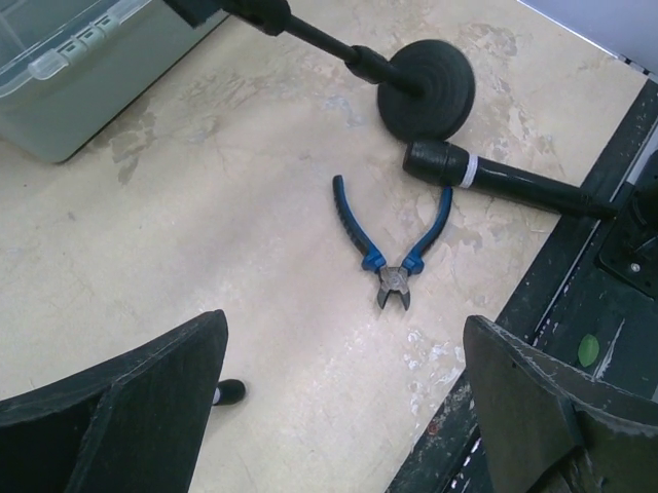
- less depth (the point at (x=155, y=439) vs the point at (x=550, y=412)): The point at (x=550, y=412)
- the point at (x=399, y=229) distance to camera: 0.444 m
- measured depth of the point at (x=203, y=58): 0.532 m
- Euclidean distance the point at (x=203, y=58) to the point at (x=33, y=471): 0.541 m
- farther one between the point at (x=33, y=471) and the point at (x=176, y=343): The point at (x=176, y=343)
- measured distance the point at (x=550, y=412) to the point at (x=155, y=439): 0.083 m
- the point at (x=476, y=47) observed depth: 0.573 m
